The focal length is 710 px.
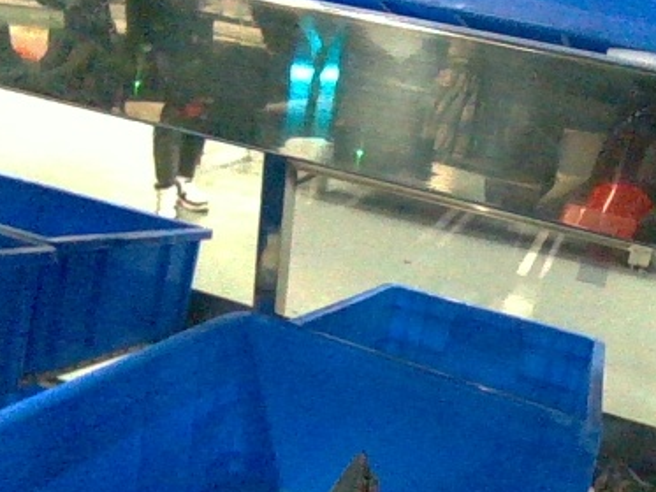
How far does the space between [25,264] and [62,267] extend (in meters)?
0.10

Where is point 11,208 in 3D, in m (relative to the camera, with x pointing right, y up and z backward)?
(-0.557, 0.062, -1.350)

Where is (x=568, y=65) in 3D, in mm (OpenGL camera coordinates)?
(65, 49, -189)

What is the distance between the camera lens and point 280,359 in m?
0.65

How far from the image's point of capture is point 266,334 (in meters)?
0.65

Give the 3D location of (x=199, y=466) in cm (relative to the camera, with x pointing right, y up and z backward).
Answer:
(-11.4, -19.8, -63.2)

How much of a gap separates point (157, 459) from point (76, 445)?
105 millimetres

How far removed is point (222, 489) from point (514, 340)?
1.753ft

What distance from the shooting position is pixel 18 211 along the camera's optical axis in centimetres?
134.1

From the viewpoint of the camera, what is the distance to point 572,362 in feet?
3.21

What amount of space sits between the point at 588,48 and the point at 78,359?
91.2cm

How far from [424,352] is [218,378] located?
0.48 m

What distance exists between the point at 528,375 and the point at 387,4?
84.8 centimetres

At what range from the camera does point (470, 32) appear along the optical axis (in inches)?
7.66

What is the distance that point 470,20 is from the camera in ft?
0.76

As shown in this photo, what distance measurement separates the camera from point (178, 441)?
23.28 inches

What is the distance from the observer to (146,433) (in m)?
0.55

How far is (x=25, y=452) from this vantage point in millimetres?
435
